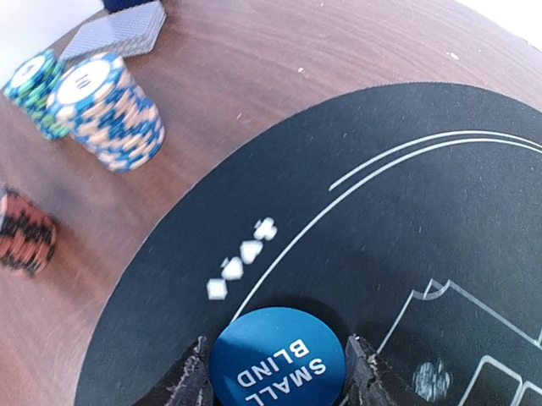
The blue disc located at x=279, y=353 and the spot at x=202, y=127 are 119 millimeters apart.
The black mat located at x=474, y=211 and the spot at x=155, y=145 are 172 millimeters apart.
From the viewpoint of this photo, the black mat located at x=474, y=211 is 125 millimeters away.
As the crow flies, the spot at x=317, y=67 to the spot at x=388, y=201 is 103 millimeters.
From where the picture was taken, the spot at x=471, y=359 is about 93 millimeters away.
The photo places the blue disc located at x=279, y=353 at a depth of 90 millimeters.
Between the spot at x=55, y=41 and the spot at x=237, y=297, the distance is 342 millimeters.
